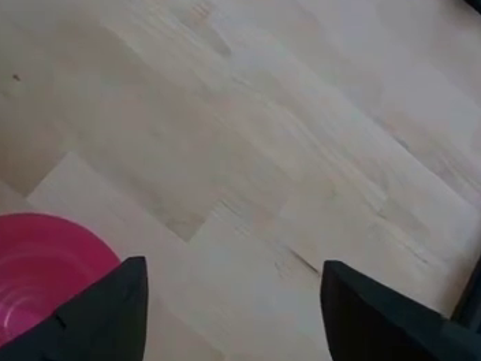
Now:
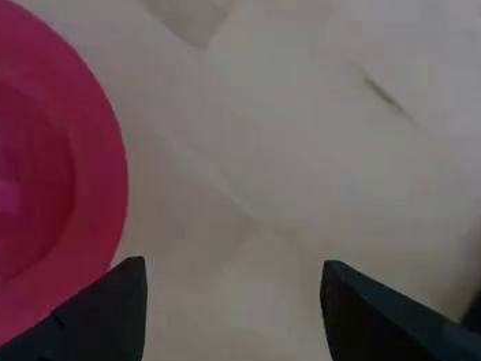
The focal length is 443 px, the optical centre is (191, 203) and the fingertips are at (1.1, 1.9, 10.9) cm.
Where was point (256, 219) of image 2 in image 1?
[226, 355]
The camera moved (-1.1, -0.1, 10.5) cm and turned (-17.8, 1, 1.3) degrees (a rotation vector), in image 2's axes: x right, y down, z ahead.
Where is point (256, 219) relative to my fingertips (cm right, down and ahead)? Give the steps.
In image 1: (226, 355)
Lens distortion: small
Corrected for the turn = (226, 355) rotated by (17.8, -1, -1.3) degrees = (218, 211)
Parallax in x = 218 − 256 = -38 px
Pixels from centre = 218 − 191 = 27 px
Depth = (focal length × move right − pixels from centre × move ahead) / parallax = (443 × (-1.1) − 27 × 10.5) / (-38) = (-487.3 − 283.5) / (-38) = -770.8 / (-38) = 20.3 cm
Right of the camera = (x − centre x) × depth / focal length = (256 − 191) × 20.3 / 443 = 3.0 cm
Down from the camera = (y − centre y) × depth / focal length = (219 − 203) × 20.3 / 443 = 0.7 cm
Offset = (right, down, depth) − fingertips = (3.0, 0.7, 20.3) − (1.1, 1.9, 10.9) = (1.9, -1.2, 9.4) cm
Is that point where the fingertips would close? no
